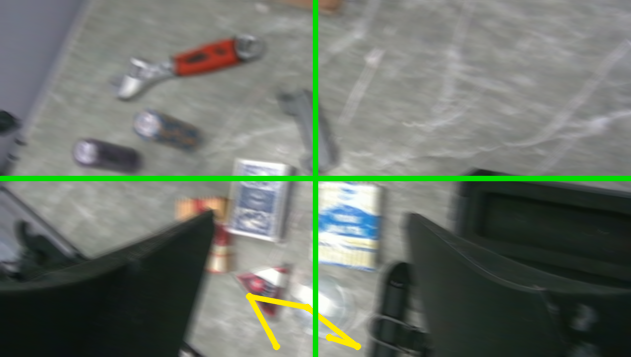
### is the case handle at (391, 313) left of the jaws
No.

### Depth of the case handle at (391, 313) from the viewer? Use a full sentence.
The scene depth at the case handle at (391, 313) is 12.5 inches.

